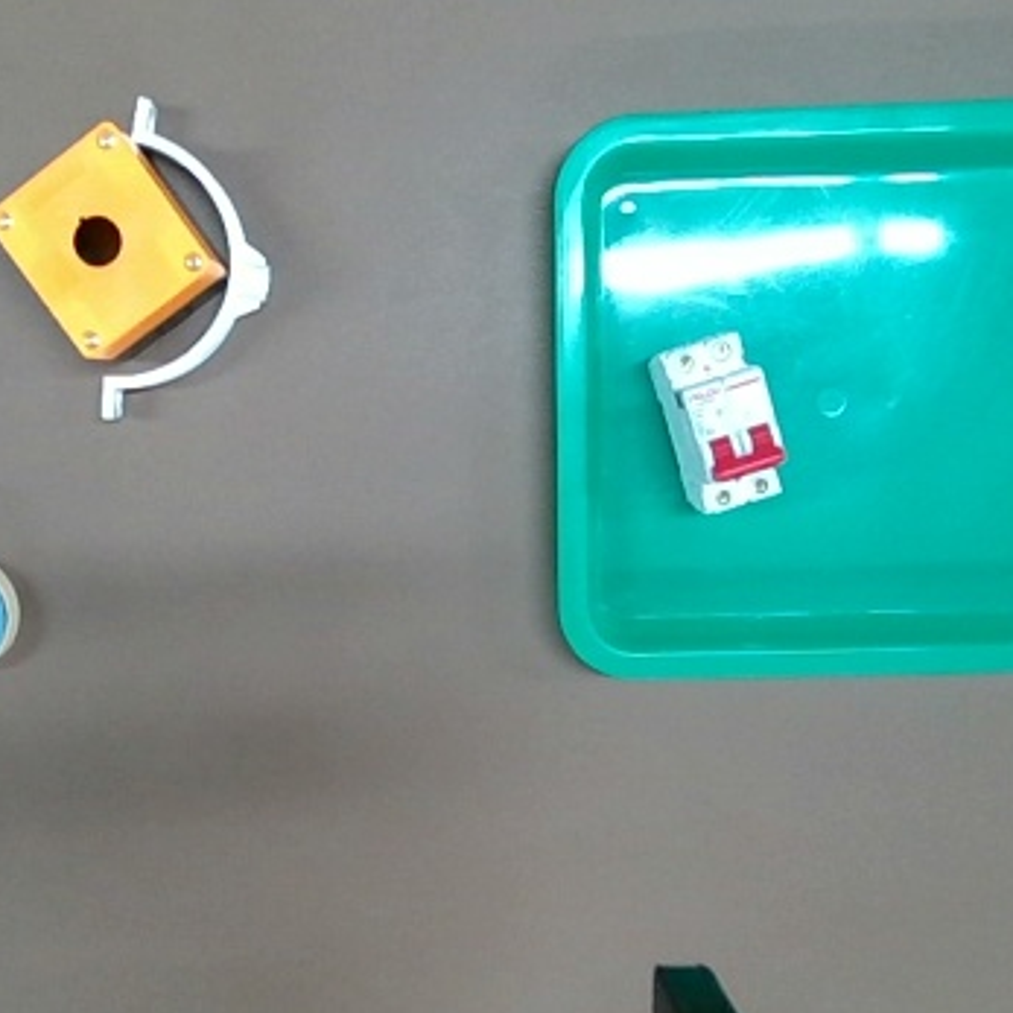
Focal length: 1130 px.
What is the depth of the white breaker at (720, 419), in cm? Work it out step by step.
Actual span ≈ 7.6 cm
Edge pixels: (699, 343), (745, 503)
Span in the image = √((745 - 699)² + (503 - 343)²) = 166 px
Depth = focal length · actual span / span in the image = 1130 · 7.6 / 166 = 51.7 cm
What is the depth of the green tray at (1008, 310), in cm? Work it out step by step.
Actual span ≈ 26.1 cm
Edge pixels: (924, 105), (935, 668)
Span in the image = √((935 - 924)² + (668 - 105)²) = 563 px
Depth = focal length · actual span / span in the image = 1130 · 26.1 / 563 = 52.4 cm
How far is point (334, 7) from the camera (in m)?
0.534
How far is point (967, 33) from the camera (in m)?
0.519
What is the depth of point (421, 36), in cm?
53.3
